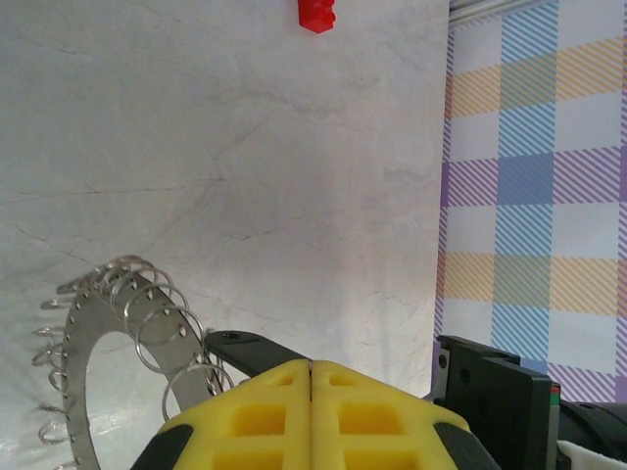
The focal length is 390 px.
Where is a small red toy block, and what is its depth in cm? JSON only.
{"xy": [316, 17], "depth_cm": 37.0}
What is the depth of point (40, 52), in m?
0.208
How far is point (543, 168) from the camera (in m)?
0.653
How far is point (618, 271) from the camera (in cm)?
57.9
